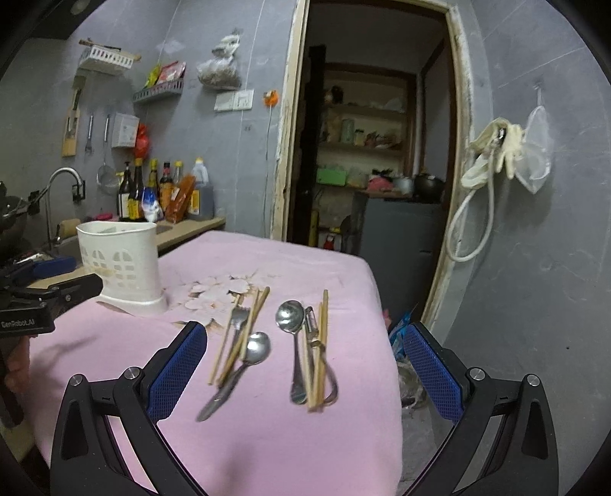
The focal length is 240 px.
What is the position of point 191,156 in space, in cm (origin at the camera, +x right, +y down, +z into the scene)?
(-48.7, -43.1, 87.7)

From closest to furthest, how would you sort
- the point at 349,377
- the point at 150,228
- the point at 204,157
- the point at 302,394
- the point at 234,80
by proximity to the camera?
the point at 302,394 < the point at 349,377 < the point at 150,228 < the point at 234,80 < the point at 204,157

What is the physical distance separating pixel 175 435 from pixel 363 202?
1.257 meters

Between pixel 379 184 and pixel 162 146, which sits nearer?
pixel 162 146

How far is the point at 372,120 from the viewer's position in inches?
72.56

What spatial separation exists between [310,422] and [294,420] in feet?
0.044

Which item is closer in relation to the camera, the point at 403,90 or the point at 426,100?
the point at 426,100

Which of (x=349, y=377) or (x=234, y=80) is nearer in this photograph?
(x=349, y=377)

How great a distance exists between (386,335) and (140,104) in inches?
53.06

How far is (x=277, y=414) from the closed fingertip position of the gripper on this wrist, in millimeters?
118

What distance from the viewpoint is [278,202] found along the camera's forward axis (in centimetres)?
89.1

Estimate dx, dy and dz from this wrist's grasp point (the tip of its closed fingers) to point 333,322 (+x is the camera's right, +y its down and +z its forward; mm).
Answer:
(41, 58, 186)

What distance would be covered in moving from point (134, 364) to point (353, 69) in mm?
2426

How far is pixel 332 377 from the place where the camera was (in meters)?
0.216

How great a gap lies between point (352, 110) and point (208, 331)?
2165 millimetres

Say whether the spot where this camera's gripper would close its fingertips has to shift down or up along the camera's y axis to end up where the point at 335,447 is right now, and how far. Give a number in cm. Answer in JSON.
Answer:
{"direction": "down", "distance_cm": 12.2}

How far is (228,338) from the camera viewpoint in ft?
0.895

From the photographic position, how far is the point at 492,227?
0.656 m

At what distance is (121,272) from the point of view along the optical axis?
0.257m

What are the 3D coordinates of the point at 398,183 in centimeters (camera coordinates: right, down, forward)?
(61.3, -45.7, 137.0)

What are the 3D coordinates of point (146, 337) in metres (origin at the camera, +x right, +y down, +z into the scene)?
(-0.198, 0.104, 0.235)

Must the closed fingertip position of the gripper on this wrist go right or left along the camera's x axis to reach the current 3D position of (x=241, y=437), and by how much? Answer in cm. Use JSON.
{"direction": "left", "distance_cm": 5.1}

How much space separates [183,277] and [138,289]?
141mm

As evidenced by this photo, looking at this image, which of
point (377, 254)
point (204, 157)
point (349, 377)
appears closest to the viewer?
point (349, 377)

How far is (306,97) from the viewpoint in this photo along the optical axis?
4.724 ft

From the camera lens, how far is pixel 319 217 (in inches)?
82.07

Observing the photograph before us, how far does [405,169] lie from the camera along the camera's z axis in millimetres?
1806
